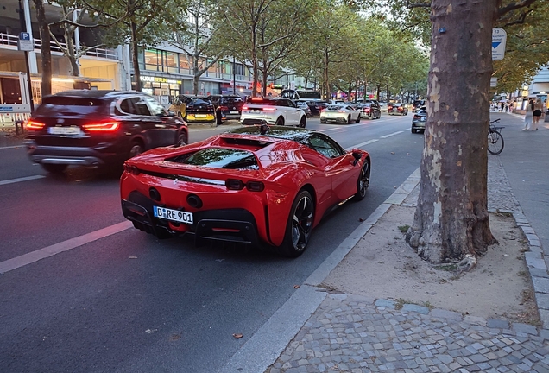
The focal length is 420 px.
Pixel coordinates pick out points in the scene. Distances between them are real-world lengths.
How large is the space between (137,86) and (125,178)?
19069 mm

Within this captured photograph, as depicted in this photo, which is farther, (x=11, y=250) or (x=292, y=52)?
(x=292, y=52)

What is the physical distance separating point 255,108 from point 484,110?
17.4 meters

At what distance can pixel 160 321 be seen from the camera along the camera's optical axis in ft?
11.1

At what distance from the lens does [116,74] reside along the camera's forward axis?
3997cm

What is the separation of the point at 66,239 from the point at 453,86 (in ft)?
15.3

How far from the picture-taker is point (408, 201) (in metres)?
7.34

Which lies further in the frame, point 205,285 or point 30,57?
point 30,57

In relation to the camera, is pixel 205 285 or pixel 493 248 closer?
pixel 205 285

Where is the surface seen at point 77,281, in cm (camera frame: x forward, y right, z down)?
(402, -186, 89)

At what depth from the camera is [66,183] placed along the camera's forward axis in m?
8.03

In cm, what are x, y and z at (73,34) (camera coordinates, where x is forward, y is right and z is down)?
(3606, -1703, -1286)

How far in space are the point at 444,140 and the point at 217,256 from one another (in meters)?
2.74

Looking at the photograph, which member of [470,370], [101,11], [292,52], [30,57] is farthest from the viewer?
[292,52]

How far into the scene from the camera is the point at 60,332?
3.18 metres

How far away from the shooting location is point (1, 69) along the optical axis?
127 ft

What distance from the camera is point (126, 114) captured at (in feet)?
28.5

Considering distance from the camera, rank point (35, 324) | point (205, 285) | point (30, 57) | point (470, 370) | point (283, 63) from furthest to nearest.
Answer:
point (283, 63) → point (30, 57) → point (205, 285) → point (35, 324) → point (470, 370)

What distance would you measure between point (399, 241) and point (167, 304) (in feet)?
9.44

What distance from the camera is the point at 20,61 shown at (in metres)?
36.8

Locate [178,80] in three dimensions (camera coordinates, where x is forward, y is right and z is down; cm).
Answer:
(5147, -1166, -1281)

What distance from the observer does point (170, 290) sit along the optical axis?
3920 mm

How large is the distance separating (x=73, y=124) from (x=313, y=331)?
21.8 ft
